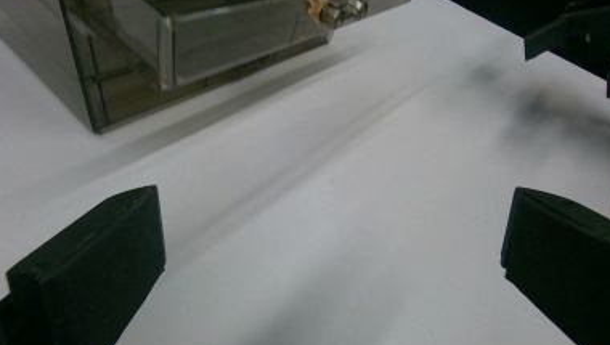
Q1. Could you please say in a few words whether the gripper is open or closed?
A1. It is open.

Q2. what is distance of the box located at (162,47) to the camera
I need it in cm. Digits only.
A2. 12.4

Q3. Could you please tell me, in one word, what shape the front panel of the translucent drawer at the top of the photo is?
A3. Rectangular

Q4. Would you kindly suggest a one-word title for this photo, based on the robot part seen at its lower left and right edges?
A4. Gripper

